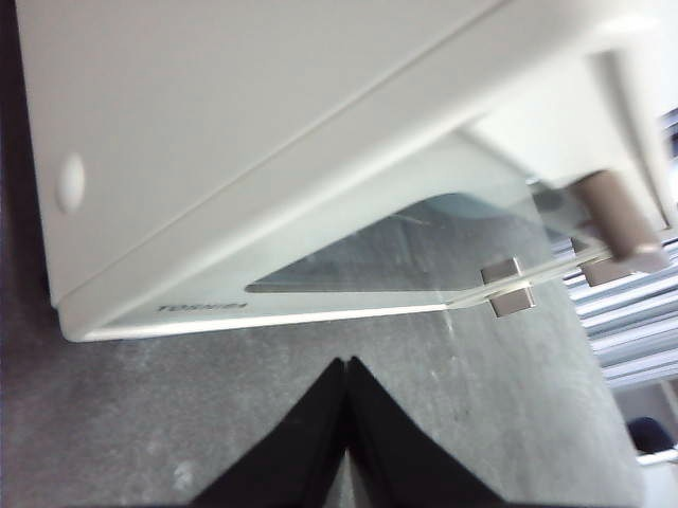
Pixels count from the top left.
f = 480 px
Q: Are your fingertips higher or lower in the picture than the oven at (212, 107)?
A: The fingertips are lower in the picture.
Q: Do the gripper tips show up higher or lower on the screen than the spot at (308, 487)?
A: The gripper tips are higher in the 2D image.
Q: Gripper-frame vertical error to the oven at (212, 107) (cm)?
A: Move the gripper 6 cm up.
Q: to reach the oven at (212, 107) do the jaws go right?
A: no
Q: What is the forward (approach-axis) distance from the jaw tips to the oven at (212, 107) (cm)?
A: 2 cm more.
